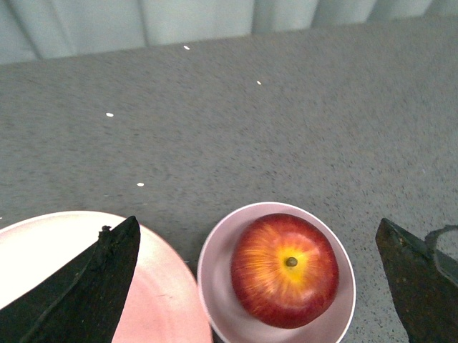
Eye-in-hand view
Are you pointing at the apple closely enough that the miss is under 0.04 metres?
No.
What is the forward (approach-axis) distance from the jaw tips to the apple?
Roughly 0.058 metres.
